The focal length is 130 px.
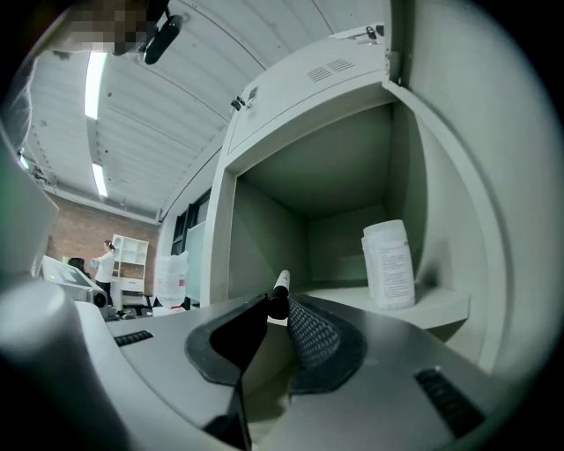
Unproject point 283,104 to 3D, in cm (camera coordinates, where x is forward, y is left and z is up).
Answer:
(14.7, -0.4, 17.1)

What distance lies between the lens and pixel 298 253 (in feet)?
1.209

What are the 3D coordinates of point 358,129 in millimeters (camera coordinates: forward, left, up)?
(132, -98, 123)

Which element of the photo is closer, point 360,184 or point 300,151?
point 300,151

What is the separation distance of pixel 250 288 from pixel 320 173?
0.764ft

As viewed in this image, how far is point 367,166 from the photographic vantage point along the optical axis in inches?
7.84

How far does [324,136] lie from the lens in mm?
148

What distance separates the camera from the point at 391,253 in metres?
0.098

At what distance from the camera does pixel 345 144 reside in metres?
0.159

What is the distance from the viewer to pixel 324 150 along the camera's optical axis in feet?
0.566

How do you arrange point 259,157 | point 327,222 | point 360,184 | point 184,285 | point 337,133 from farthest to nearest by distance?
point 184,285, point 327,222, point 360,184, point 259,157, point 337,133

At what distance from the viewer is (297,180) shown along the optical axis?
0.245m

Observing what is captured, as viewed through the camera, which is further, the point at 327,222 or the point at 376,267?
the point at 327,222

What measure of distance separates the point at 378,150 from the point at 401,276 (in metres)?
0.183

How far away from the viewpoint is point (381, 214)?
1.126ft

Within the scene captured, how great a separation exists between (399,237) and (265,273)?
215 millimetres

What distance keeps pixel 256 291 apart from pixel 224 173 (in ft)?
0.667

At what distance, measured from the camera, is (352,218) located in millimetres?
389

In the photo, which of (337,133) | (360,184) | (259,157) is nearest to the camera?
(337,133)

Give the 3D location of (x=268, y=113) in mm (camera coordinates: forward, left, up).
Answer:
(164, 19, 171)

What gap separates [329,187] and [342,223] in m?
0.179

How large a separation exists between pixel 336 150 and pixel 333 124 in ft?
0.157

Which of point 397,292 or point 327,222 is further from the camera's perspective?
point 327,222
